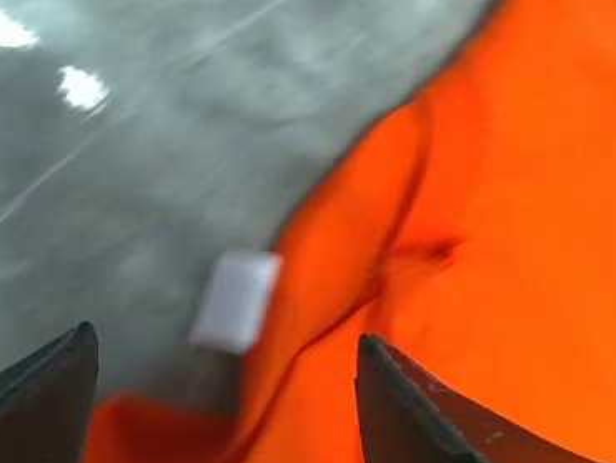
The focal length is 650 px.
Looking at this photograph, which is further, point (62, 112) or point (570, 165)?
point (570, 165)

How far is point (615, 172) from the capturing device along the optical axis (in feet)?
0.81

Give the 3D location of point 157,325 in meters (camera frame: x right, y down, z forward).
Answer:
(-0.045, 0.028, 0.188)

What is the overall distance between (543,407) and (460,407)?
17.4 centimetres

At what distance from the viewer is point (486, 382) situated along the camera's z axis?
24.1 centimetres

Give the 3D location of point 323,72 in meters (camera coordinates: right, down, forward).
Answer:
(0.004, -0.046, 0.195)

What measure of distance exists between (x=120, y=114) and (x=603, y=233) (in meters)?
0.18

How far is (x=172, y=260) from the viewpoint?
0.19m

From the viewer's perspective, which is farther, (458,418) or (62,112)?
(62,112)

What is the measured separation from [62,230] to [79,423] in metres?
0.06

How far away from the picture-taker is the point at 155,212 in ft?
0.60

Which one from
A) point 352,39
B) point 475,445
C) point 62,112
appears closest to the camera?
point 475,445

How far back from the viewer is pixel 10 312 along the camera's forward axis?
17.0cm

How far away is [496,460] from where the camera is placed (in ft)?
0.26

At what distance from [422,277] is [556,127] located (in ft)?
0.22

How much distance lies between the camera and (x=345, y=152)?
203 mm

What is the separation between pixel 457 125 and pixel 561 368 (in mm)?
111

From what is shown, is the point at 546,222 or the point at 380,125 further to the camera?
the point at 546,222

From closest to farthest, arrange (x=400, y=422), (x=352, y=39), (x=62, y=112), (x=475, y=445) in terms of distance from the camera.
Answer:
(x=475, y=445) < (x=400, y=422) < (x=62, y=112) < (x=352, y=39)

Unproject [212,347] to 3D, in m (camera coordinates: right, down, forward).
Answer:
(-0.029, 0.035, 0.197)

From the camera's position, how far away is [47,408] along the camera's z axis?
110 mm

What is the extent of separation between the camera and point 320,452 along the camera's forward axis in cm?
20.7

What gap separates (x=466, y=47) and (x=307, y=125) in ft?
0.19
